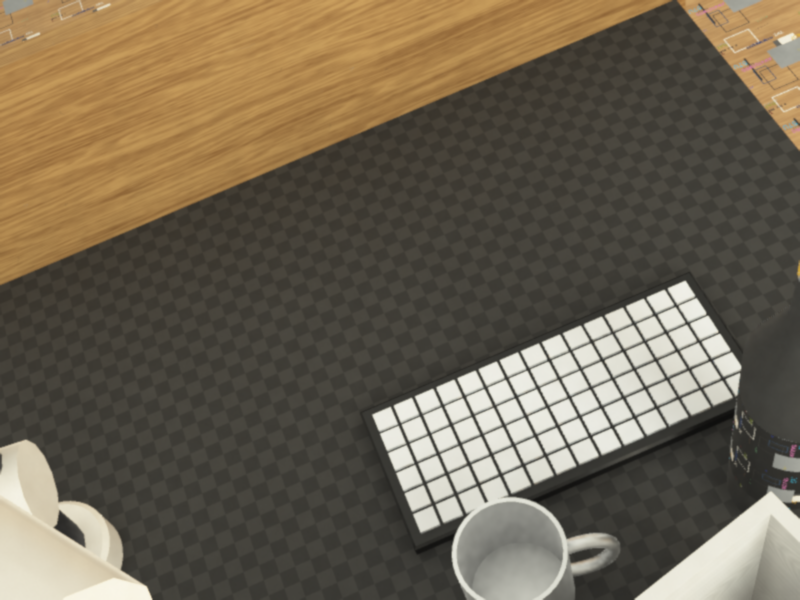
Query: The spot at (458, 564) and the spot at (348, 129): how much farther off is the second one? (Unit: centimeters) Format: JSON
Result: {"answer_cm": 32.6}
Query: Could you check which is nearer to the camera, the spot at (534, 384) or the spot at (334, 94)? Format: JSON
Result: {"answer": "spot at (534, 384)"}
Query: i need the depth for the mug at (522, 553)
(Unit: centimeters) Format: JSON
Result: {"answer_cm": 85.5}
